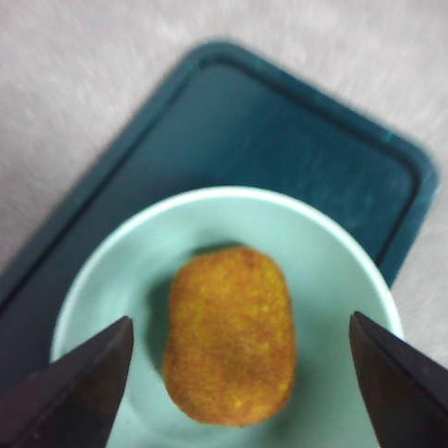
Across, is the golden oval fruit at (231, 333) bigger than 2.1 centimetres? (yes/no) Yes.
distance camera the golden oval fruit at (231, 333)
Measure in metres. 0.161
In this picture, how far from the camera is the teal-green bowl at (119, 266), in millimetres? 170
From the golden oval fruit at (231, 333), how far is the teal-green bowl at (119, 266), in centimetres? 5.2
